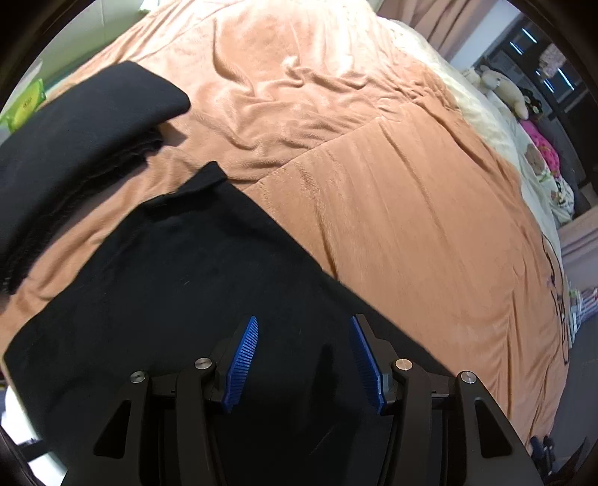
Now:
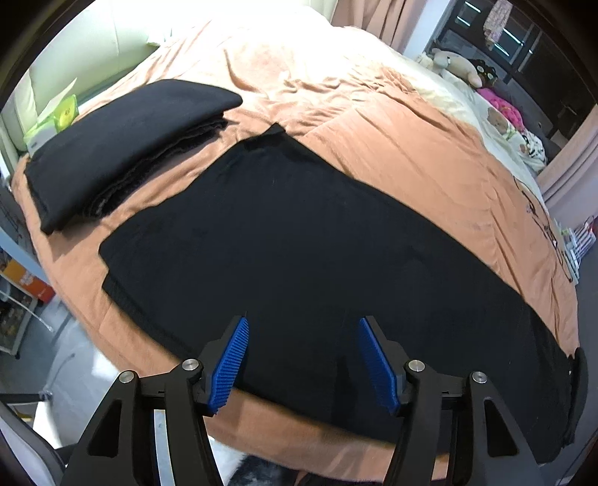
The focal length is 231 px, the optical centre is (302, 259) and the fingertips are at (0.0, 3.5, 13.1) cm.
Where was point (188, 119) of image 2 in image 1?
[95, 146]
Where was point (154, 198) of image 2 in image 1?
[49, 281]
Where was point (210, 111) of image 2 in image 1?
[130, 129]
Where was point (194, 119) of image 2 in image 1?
[105, 145]
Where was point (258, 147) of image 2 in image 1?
[170, 215]
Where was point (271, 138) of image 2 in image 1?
[193, 198]
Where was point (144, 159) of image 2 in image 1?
[42, 215]
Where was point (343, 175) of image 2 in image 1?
[316, 271]
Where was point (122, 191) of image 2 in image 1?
[24, 260]
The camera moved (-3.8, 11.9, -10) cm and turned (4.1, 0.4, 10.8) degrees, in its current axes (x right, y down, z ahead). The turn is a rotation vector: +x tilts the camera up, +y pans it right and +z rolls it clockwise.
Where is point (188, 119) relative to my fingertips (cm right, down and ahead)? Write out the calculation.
In image 1: (95, 146)
Lens distortion: too large to triangulate
Depth by eye: about 20.6 cm
Right of the camera: about -13.2 cm
Down from the camera: about -16.3 cm
Offset = (right, down, depth) - fingertips = (-13.2, -16.3, 20.6) - (0.0, 3.5, 13.1) = (-13.2, -19.8, 7.5) cm
Is that point where the fingertips would close? no
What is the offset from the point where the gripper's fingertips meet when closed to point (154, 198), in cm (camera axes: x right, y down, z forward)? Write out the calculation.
In image 1: (49, 281)
Lens distortion: too large to triangulate
Depth by eye: about 19.1 cm
Right of the camera: about -14.9 cm
Down from the camera: about -6.2 cm
Offset = (right, down, depth) - fingertips = (-14.9, -6.2, 19.1) - (0.0, 3.5, 13.1) = (-14.9, -9.7, 6.0) cm
Is that point where the fingertips would close? no
